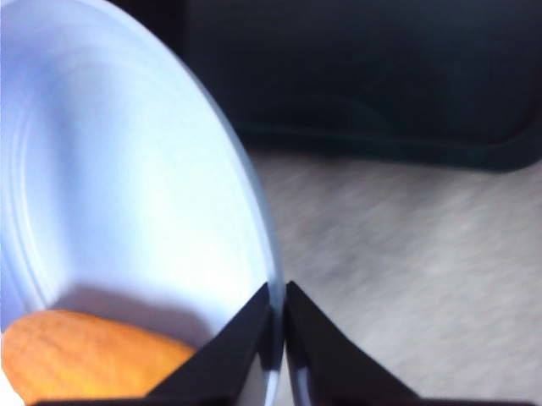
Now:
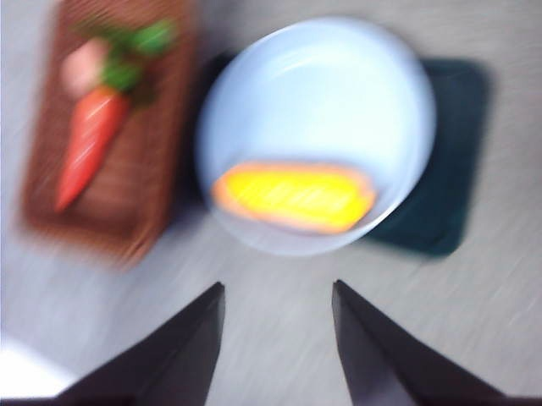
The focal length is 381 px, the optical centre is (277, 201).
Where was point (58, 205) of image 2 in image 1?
out of view
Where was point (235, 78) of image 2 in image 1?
out of view
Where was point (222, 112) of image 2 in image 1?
out of view
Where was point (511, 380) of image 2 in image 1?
out of view
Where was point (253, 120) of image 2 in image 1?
out of view
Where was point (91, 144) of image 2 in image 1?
out of view
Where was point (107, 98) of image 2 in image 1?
out of view
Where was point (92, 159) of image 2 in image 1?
out of view
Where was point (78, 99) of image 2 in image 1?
out of view
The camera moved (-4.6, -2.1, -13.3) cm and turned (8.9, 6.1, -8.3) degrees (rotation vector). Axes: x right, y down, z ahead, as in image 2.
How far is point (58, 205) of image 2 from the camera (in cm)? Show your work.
In image 1: out of view, so can't triangulate
Estimated depth: about 43.8 cm
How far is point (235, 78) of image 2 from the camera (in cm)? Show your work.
In image 1: out of view, so can't triangulate
Estimated depth: about 35.7 cm
